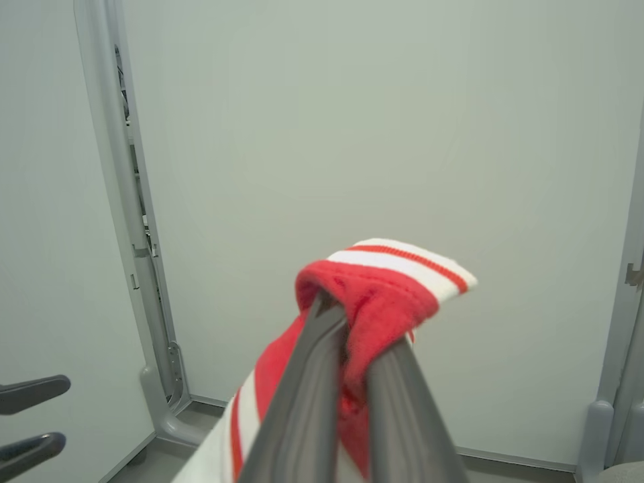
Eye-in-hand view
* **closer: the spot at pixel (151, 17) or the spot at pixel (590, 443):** the spot at pixel (590, 443)
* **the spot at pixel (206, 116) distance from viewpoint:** 69 centimetres
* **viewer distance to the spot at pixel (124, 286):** 73 centimetres
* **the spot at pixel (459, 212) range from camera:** 57 centimetres
